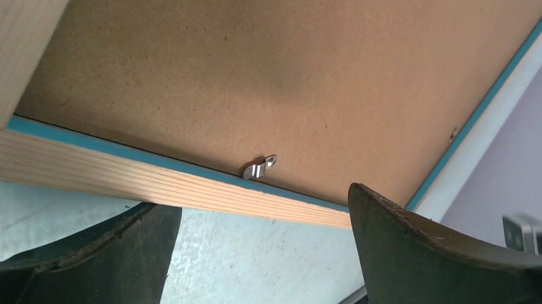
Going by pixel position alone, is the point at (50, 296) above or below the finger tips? below
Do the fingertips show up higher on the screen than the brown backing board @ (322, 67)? no
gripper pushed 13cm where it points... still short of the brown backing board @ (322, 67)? no
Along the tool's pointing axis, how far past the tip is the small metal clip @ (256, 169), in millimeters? 16
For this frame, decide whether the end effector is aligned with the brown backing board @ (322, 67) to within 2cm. no
